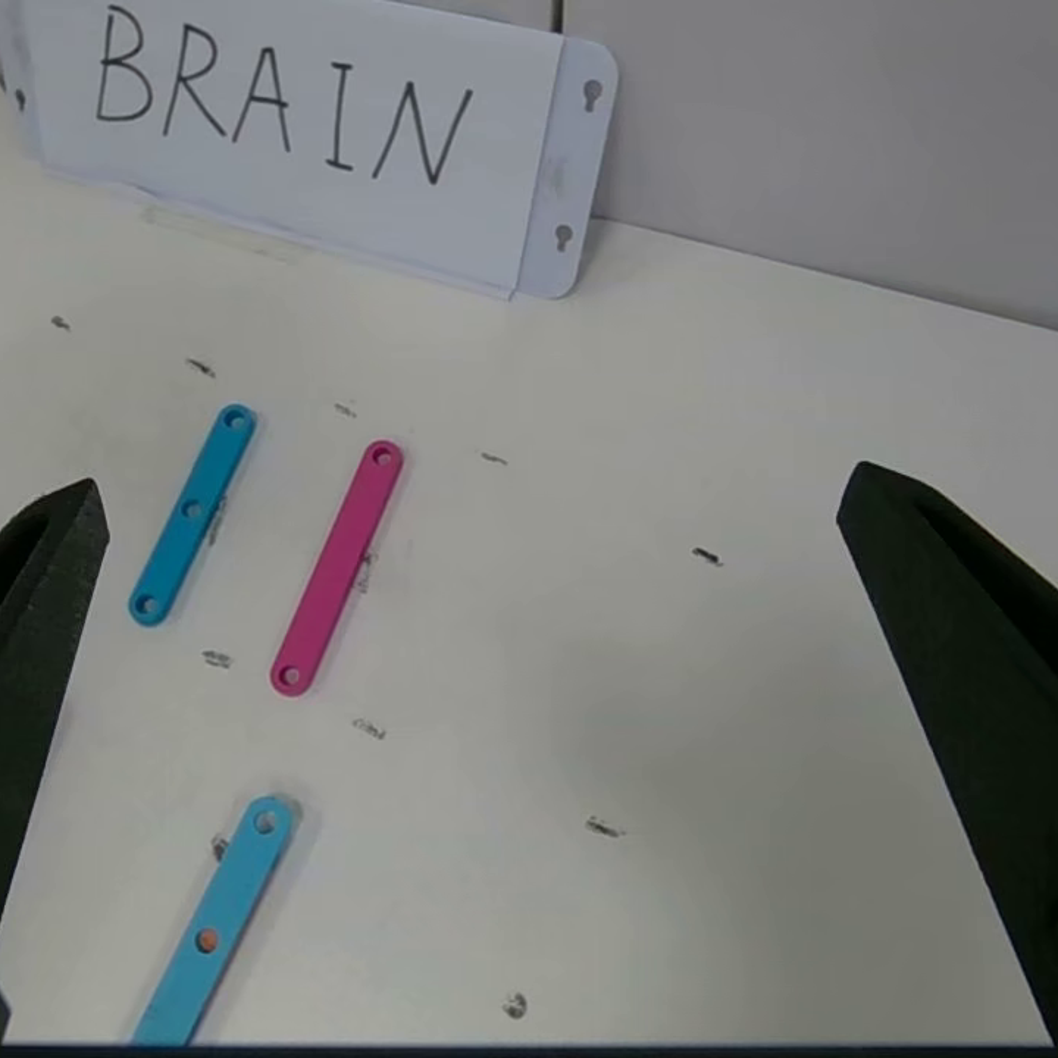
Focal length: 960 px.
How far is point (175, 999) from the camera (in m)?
0.367
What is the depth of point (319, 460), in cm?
46.7
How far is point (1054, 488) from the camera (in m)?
0.416
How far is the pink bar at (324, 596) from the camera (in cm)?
45.5
